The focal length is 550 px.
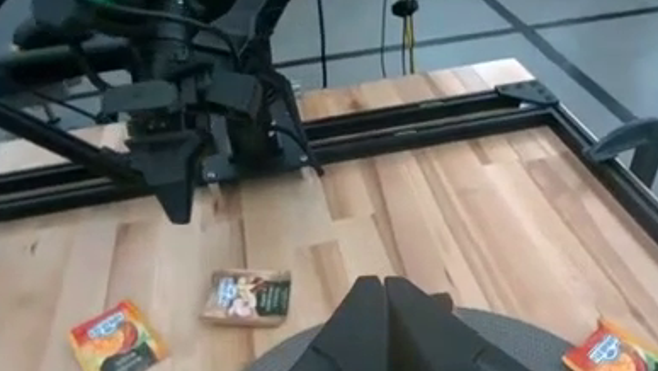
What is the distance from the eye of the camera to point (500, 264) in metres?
0.514

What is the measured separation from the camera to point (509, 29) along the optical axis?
2.974 metres

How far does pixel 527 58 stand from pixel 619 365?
8.241 ft

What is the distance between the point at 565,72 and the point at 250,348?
247.8 centimetres

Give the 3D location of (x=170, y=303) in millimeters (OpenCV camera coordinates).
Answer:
(-148, 111, 511)

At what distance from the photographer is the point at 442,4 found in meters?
3.337

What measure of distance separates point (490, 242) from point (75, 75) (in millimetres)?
685

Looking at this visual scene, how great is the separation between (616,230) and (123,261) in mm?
495

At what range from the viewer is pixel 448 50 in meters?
2.841

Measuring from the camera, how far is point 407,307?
0.290ft

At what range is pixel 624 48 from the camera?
269.8 cm

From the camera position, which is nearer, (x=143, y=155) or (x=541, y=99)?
(x=143, y=155)

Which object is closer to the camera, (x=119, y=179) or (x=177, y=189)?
(x=177, y=189)

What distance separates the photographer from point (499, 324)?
1.503ft

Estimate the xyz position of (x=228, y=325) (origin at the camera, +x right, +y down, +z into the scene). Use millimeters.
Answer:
(-89, 125, 485)

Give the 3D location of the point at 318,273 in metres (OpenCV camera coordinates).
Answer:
(-0.010, 0.084, 0.526)

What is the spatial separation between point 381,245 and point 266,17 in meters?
0.266

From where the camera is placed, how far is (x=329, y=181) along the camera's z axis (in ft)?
2.090

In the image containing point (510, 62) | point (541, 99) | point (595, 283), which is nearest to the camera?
point (595, 283)

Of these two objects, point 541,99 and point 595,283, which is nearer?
point 595,283

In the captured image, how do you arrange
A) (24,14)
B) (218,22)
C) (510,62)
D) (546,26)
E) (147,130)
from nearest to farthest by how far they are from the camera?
1. (147,130)
2. (218,22)
3. (510,62)
4. (24,14)
5. (546,26)

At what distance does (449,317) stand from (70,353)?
1.564ft

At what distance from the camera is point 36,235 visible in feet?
1.991
